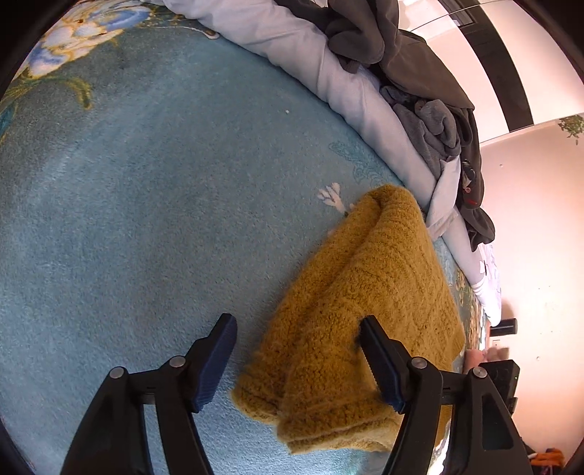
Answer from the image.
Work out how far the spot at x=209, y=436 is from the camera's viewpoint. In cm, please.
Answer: approximately 9.1 centimetres
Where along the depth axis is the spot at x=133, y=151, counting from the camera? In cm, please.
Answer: approximately 9.5 centimetres
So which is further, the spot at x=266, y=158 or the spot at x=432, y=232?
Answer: the spot at x=432, y=232
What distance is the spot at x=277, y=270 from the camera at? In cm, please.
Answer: approximately 14.4 centimetres
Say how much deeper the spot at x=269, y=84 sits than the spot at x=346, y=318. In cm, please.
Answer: approximately 6.0 centimetres
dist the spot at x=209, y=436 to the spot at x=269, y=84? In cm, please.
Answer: approximately 28.5 centimetres
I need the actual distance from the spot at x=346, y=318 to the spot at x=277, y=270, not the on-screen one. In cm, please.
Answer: approximately 5.5 centimetres
